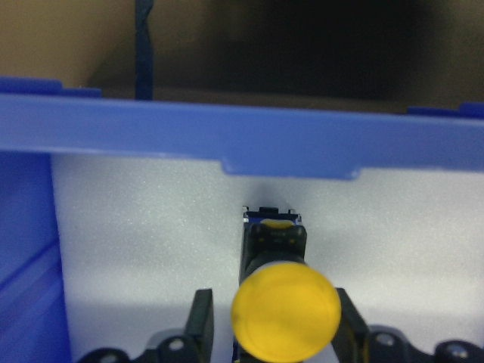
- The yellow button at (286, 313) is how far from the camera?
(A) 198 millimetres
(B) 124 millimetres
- (B) 124 millimetres
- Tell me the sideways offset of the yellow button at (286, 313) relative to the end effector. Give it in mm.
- Right by 3 millimetres
